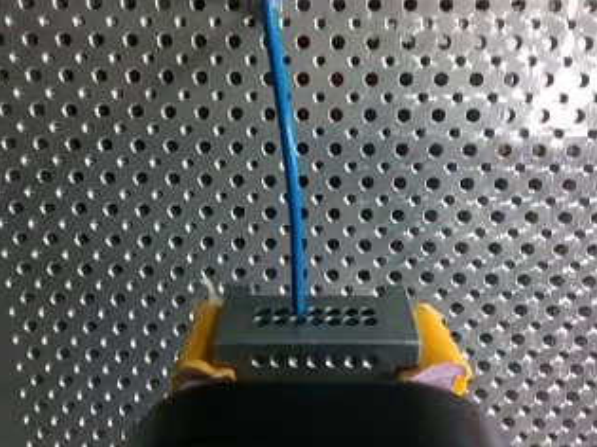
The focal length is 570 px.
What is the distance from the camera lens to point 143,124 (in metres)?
0.348

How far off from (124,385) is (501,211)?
0.903 feet

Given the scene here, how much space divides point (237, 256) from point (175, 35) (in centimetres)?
13.7

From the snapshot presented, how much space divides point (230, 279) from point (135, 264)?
2.43 inches

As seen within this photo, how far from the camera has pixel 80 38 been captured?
33.9 centimetres

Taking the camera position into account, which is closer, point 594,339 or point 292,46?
point 292,46

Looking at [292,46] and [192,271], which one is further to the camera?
[192,271]

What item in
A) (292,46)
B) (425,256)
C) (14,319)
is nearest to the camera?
(292,46)

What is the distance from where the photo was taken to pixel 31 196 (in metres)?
0.364

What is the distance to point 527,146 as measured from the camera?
338 mm

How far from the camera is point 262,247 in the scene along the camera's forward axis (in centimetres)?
36.2

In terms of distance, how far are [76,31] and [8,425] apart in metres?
0.272

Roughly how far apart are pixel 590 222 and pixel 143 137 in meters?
0.277

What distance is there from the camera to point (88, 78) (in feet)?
1.128

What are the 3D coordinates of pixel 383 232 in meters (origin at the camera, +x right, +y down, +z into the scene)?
(0.054, 0.005, 0.358)

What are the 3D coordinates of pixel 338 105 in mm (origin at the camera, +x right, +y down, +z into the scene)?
(24, -70, 339)

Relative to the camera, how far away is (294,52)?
1.093 feet

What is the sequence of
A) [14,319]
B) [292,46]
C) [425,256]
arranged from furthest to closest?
1. [14,319]
2. [425,256]
3. [292,46]

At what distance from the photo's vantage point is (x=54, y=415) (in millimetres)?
398

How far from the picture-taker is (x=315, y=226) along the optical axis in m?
0.357

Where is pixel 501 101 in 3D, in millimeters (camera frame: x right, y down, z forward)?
(118, -71, 333)

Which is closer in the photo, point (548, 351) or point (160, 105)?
point (160, 105)

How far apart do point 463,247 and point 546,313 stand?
0.228 feet
